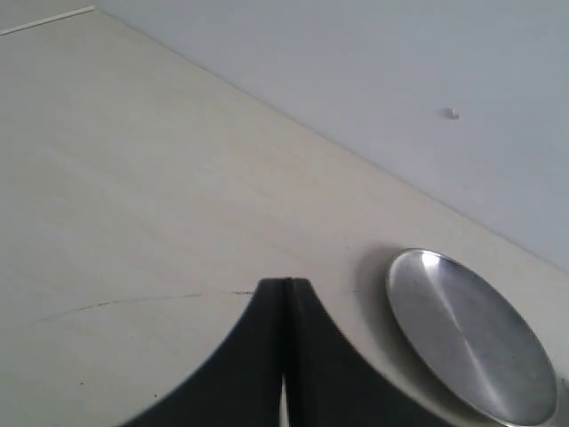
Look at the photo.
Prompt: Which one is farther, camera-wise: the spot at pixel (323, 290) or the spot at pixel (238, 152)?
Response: spot at pixel (238, 152)

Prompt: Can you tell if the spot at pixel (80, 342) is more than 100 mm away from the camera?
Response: yes

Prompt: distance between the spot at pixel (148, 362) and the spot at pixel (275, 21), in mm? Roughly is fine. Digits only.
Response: 465

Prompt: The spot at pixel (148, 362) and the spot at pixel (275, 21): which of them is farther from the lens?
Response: spot at pixel (275, 21)

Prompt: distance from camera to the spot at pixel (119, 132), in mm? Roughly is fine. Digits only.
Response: 443

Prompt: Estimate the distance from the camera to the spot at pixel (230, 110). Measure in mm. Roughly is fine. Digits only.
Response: 591

